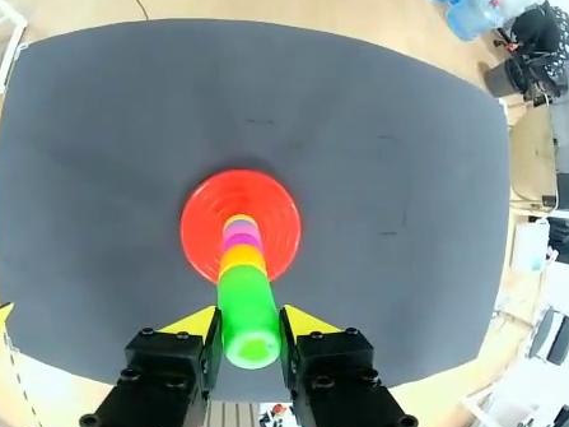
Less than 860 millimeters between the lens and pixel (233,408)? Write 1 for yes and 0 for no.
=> 1
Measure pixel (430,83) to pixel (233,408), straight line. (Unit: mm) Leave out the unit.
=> 923
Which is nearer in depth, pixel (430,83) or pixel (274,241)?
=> pixel (274,241)
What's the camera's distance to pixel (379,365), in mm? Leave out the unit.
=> 456
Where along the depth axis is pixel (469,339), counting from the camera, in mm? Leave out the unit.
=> 511
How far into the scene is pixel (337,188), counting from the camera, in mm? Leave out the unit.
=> 411
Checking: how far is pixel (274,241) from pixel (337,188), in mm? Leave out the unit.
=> 130
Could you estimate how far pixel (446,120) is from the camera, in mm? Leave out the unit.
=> 446
